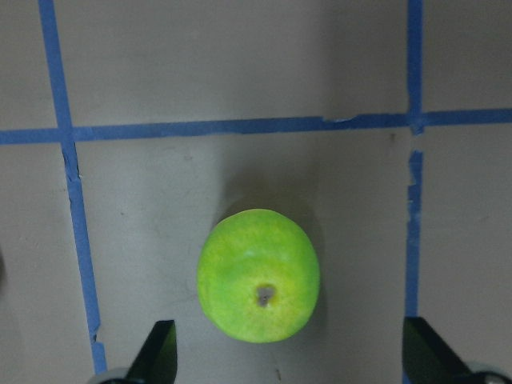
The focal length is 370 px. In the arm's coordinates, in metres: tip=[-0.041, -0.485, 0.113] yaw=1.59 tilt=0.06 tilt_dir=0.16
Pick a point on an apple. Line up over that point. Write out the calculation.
Apple: at (258, 270)
Going straight down, the gripper lands at: (280, 285)
Error right in the picture ≈ -0.012 m
Error up in the picture ≈ 0.009 m
Picture right, in the arm's axes = (cos(yaw), sin(yaw)) = (cos(1.59), sin(1.59)) = (-0.019, 1.000)
Picture up, in the arm's axes = (-sin(yaw), cos(yaw)) = (-1.000, -0.019)
Move = error right × picture right + error up × picture up = -0.012 × (-0.019, 1.000) + 0.009 × (-1.000, -0.019) = (-0.009, -0.012) m
New position = tip + move = (-0.041, -0.485) + (-0.009, -0.012) = (-0.050, -0.497) m
Length of the move = √((-0.009)² + (-0.012)²) = 0.015 m
Lined up already (within 0.02 m)? 0.015 < 0.02, so yes
